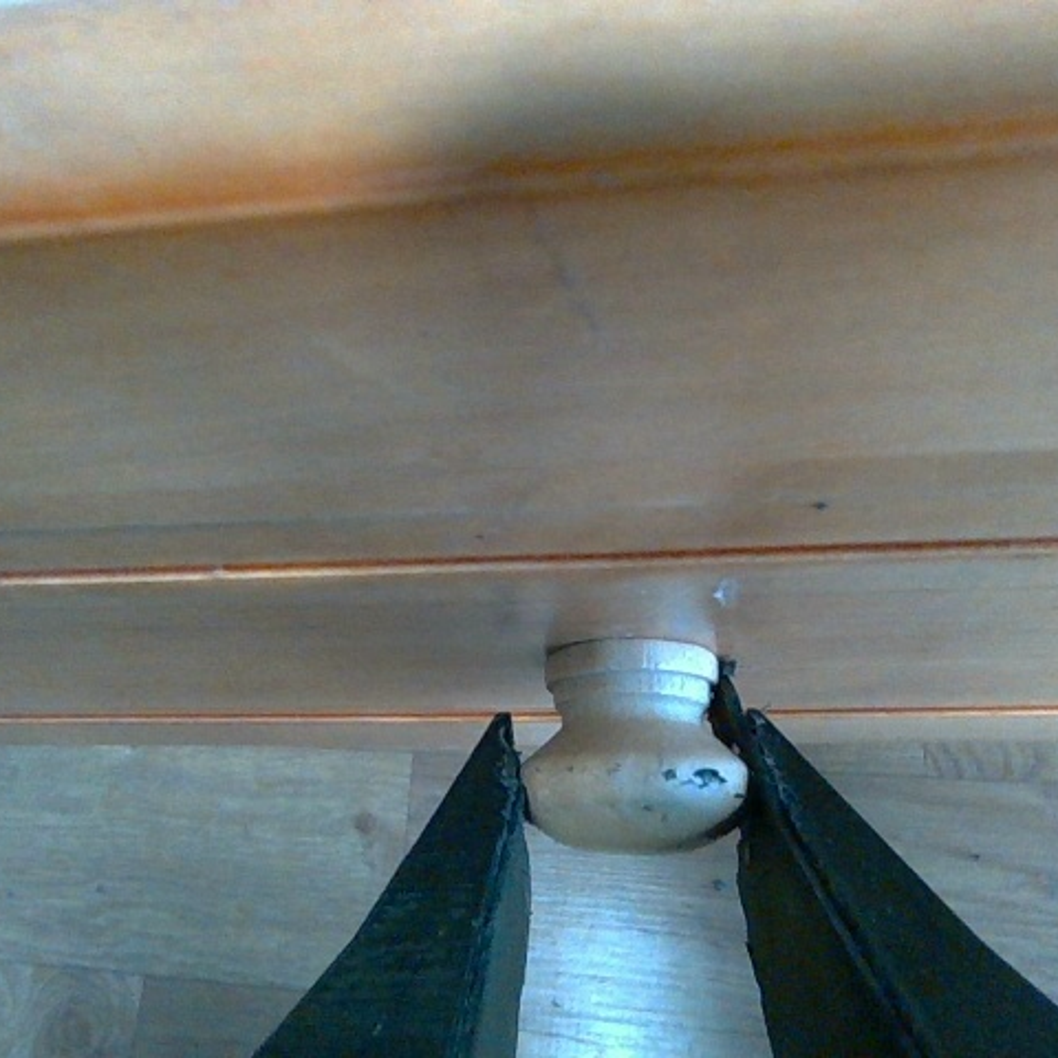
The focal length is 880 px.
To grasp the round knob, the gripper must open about 1.8 centimeters.
